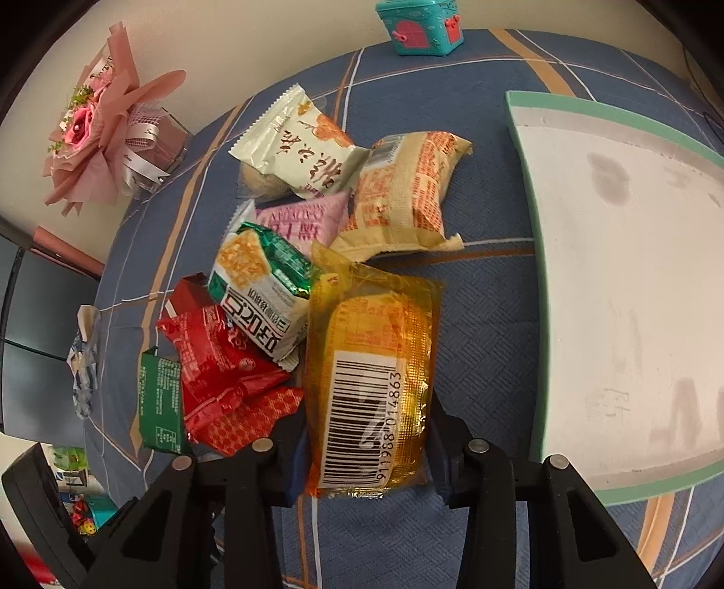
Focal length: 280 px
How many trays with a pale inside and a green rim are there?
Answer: There is one such tray.
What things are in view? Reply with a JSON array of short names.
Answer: ["snack packets", "white tray with green rim", "blue striped cloth", "pink wrapped bouquet", "teal container", "black gripper"]
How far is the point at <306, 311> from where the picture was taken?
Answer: 5 in.
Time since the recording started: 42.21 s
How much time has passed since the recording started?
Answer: 42.21 s have passed since the recording started.
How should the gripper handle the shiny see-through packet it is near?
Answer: Grip it gently by its sides so that the wrapper doesn't tear and the food inside isn't crushed.
